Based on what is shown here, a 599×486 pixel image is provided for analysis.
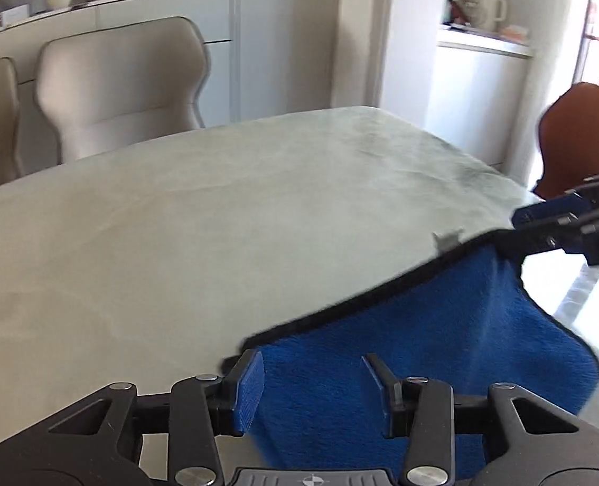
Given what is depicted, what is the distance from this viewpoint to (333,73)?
4.521 ft

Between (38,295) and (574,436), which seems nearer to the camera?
(574,436)

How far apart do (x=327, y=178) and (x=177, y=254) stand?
17.7cm

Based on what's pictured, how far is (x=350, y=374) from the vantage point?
7.52 inches

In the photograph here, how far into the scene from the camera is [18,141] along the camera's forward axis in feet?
2.44

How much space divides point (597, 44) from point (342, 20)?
4.914 ft

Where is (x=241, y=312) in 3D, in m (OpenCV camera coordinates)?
(-0.037, 0.044, 0.248)

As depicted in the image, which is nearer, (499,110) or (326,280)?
(326,280)

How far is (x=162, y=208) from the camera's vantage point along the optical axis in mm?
344

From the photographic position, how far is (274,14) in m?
1.14

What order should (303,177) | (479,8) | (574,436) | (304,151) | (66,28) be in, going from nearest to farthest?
(574,436), (303,177), (304,151), (66,28), (479,8)

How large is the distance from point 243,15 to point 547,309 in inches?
47.14

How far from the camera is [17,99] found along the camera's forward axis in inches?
27.41

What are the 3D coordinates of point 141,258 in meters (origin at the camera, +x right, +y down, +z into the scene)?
(-0.121, 0.010, 0.287)

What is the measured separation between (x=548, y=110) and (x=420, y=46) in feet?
2.11

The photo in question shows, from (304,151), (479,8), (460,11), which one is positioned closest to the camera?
(304,151)

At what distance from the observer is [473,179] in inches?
16.67

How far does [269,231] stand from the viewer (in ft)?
1.05

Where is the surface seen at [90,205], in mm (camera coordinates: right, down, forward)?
(-205, -40, 350)

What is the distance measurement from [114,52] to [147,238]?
2.584 feet

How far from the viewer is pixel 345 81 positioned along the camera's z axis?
4.367 feet

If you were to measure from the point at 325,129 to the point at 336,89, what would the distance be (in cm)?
97.8

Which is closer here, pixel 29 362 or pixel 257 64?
pixel 29 362
